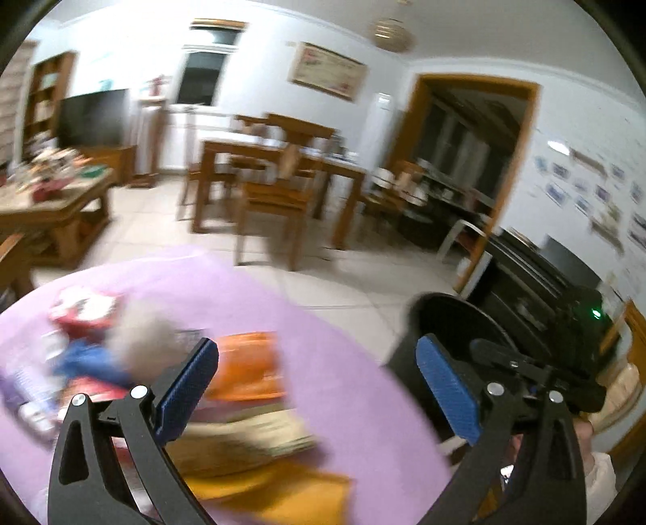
nearest pick (the spot at pixel [319, 202], the orange packet @ [246, 363]) = the orange packet @ [246, 363]
the purple-covered table @ [343, 363] depth from viewpoint = 0.27 metres
the spot at pixel [319, 202] distance from the purple-covered table @ [343, 363] = 2.77 metres
the spot at pixel [484, 271] depth value = 1.79 metres
the spot at pixel [298, 70] distance from viewpoint = 2.63 metres
the spot at pixel [380, 283] observed depth = 2.07 metres
the spot at pixel [400, 100]/the spot at pixel [441, 388] closer to camera = the spot at pixel [441, 388]
the orange packet @ [246, 363] to the spot at pixel [400, 100] straight line = 4.32 metres
